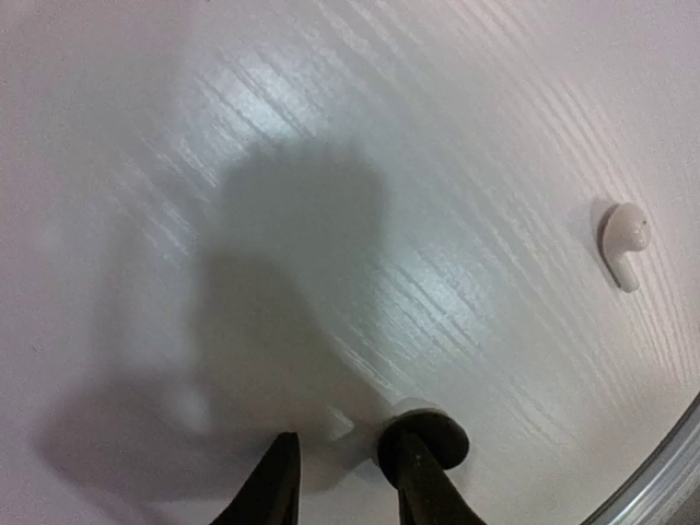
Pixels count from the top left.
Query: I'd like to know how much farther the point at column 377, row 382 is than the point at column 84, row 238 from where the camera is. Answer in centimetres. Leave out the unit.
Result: 2.1
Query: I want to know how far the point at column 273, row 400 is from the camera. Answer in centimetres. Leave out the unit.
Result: 9.2
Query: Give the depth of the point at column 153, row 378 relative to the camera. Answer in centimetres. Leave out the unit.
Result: 8.5
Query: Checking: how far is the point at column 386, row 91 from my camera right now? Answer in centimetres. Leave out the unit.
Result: 7.8
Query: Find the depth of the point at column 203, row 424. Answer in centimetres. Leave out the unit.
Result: 9.0
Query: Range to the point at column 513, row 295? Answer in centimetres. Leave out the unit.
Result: 9.6
